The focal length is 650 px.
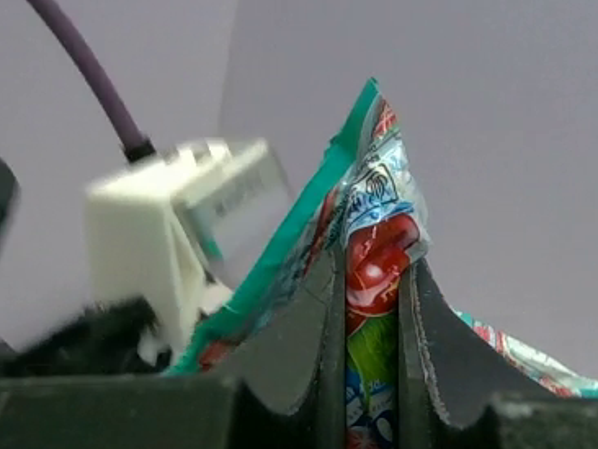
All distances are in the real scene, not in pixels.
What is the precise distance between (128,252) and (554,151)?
42.1 cm

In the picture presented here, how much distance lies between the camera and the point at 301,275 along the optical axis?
143 millimetres

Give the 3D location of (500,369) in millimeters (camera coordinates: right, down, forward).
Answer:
(25, 18, 79)

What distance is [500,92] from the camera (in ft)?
1.76

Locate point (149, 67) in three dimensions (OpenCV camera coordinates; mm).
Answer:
(-152, -162, 677)

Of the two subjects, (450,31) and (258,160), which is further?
(450,31)

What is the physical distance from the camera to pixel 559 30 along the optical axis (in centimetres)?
48.7

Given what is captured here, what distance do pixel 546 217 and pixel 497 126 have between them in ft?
0.30

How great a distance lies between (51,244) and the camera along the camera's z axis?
2.277 ft

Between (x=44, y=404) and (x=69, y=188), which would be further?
(x=69, y=188)

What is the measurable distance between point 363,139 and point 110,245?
3.88 inches

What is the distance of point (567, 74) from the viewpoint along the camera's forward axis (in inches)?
19.43

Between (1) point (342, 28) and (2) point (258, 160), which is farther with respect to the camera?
(1) point (342, 28)

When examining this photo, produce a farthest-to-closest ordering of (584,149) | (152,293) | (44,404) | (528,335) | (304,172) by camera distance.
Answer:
(304,172) → (528,335) → (584,149) → (152,293) → (44,404)

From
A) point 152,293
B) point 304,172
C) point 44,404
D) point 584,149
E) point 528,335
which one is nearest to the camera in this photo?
point 44,404

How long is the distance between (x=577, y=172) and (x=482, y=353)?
47.9 cm

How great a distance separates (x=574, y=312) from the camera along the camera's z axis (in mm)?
557

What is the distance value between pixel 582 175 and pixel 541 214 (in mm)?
53

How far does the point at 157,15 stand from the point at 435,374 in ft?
2.08

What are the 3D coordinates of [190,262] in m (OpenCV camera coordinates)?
(-0.032, 0.011, 0.200)

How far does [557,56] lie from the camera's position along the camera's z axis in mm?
495

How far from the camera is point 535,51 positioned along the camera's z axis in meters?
0.51

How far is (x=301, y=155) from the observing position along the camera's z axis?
0.71 metres
